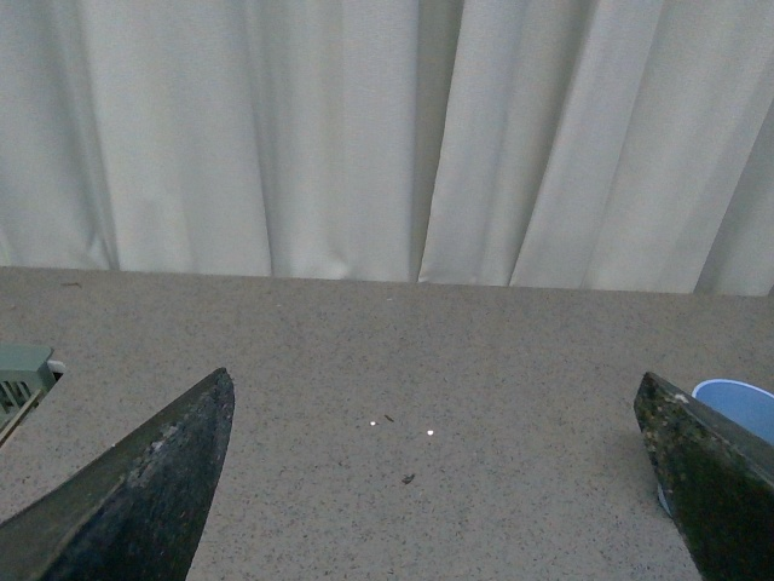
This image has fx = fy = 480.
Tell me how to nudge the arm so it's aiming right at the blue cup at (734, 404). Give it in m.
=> 0.261 to the right / 0.191 down
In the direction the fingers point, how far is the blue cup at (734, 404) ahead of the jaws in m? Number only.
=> 0.202
